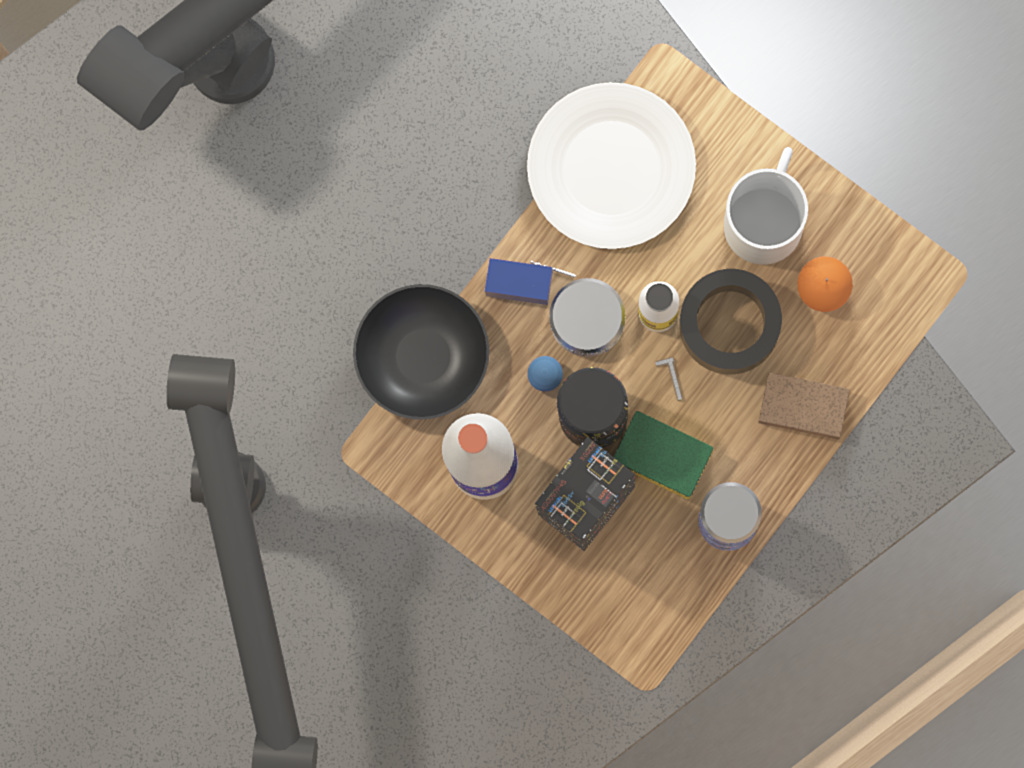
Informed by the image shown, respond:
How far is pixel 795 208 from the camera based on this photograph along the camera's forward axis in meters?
3.821

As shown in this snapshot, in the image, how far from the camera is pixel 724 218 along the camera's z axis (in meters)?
3.810

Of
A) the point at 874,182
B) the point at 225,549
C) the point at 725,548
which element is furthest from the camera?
the point at 874,182

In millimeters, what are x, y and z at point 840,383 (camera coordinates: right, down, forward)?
(368, -1, 3799)

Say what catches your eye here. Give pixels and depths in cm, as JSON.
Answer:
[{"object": "block", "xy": [518, 281], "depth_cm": 378.6}, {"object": "bowl", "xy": [421, 351], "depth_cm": 381.5}]

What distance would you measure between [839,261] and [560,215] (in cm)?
31.7

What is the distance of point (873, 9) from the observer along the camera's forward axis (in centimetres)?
469.2

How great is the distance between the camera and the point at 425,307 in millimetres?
3812

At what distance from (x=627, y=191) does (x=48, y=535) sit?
758mm

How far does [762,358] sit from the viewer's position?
12.327 feet

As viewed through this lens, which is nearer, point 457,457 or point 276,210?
point 457,457

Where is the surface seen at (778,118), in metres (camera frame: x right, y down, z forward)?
(0.368, -0.366, 4.678)

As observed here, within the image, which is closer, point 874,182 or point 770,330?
point 770,330

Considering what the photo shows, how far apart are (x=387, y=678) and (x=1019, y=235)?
4.322 ft

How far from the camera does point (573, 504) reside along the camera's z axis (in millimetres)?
3628

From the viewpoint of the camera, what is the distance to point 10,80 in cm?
387.4

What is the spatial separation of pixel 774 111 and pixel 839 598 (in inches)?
26.66

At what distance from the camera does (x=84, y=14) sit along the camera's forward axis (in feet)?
12.731
